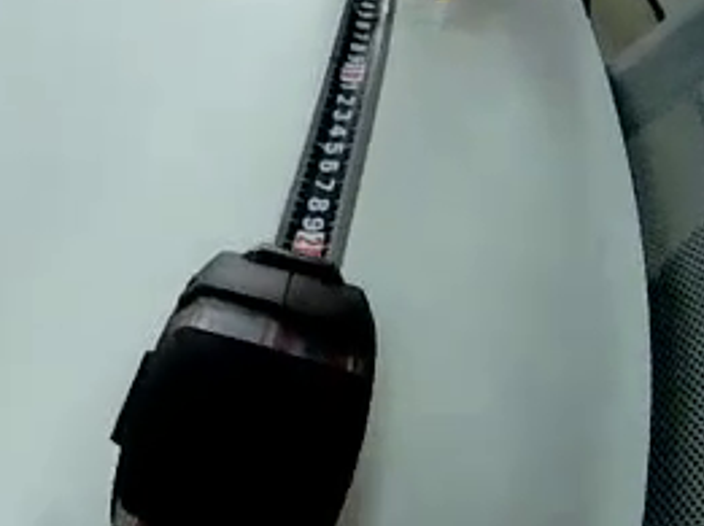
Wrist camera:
- What's the distance between pixel (273,165) and pixel (646,87)? (Unit: cm) Leave out the unit.
= 26.1
- Range to pixel (273,165)? (Unit: cm) Leave out the unit.
= 23.5
- Which is the far one, pixel (203,346) or pixel (646,87)?
= pixel (646,87)
- Is it more than 20 cm from the camera to pixel (378,84)? Answer yes or no.
= yes
- What is the true 3D distance from pixel (378,84) to pixel (459,411)? (Unit: cm) Leave out the unit.
= 15.8
